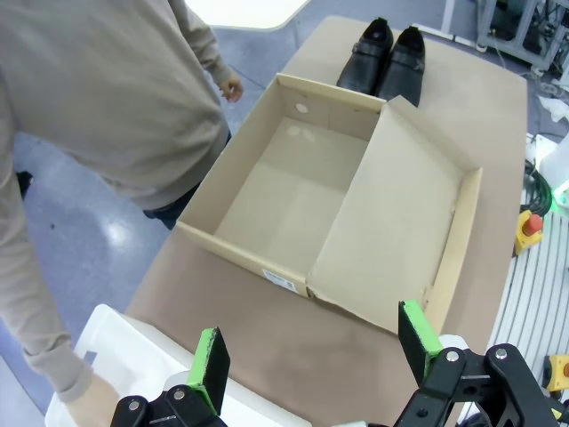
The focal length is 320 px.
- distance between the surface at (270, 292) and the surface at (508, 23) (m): 2.638
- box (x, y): (293, 187)
